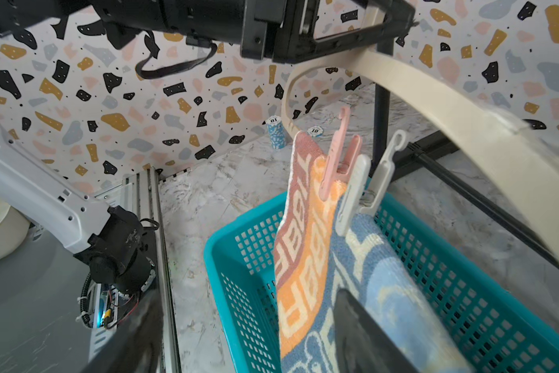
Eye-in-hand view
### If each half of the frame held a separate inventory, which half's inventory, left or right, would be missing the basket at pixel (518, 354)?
left

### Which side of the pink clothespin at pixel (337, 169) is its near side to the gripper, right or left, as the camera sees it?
left

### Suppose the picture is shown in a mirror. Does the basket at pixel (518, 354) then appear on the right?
no

